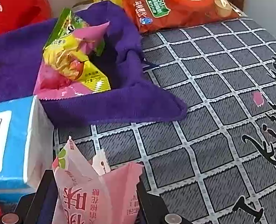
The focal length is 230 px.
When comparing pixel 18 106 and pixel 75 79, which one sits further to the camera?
pixel 75 79

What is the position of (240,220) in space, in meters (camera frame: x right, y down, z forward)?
(0.094, 0.091, 0.166)

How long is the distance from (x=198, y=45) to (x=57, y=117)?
0.744ft

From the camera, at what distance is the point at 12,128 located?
0.171 metres

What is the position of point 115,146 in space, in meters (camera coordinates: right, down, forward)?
(-0.022, 0.035, 0.224)

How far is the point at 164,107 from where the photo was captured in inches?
9.08

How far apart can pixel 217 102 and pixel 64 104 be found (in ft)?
0.553

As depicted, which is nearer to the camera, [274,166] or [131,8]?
[274,166]

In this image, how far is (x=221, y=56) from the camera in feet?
0.991

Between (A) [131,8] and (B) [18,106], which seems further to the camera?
(A) [131,8]

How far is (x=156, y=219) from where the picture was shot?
8.2 cm

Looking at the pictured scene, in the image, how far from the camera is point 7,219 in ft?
0.223

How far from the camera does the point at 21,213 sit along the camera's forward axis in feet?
0.248

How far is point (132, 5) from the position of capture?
1.082 feet

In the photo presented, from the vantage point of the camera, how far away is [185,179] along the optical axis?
0.197 meters

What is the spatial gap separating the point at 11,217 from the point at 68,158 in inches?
1.78

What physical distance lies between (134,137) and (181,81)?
0.316 ft
